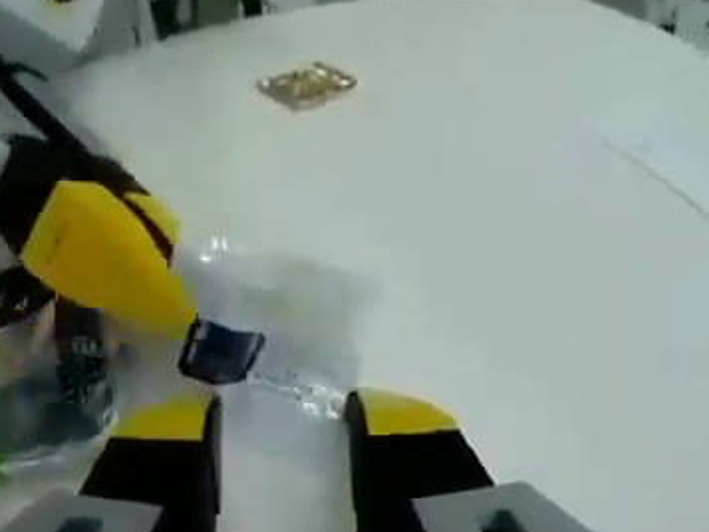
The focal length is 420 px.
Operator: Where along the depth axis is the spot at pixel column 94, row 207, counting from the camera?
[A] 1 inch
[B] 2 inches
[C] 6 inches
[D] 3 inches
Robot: D
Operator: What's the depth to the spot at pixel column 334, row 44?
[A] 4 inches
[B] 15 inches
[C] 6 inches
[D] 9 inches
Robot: B
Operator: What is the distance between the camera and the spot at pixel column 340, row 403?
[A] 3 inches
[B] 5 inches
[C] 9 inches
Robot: B
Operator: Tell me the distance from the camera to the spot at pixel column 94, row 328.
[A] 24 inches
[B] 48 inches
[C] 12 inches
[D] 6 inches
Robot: D
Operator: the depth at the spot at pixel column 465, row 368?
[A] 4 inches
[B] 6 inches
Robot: B
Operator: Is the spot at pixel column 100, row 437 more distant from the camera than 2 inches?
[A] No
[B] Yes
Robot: B
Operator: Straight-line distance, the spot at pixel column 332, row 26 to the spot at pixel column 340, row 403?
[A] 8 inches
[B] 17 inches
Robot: B
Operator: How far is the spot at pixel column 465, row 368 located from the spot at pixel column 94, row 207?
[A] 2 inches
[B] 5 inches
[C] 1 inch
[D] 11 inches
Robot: B
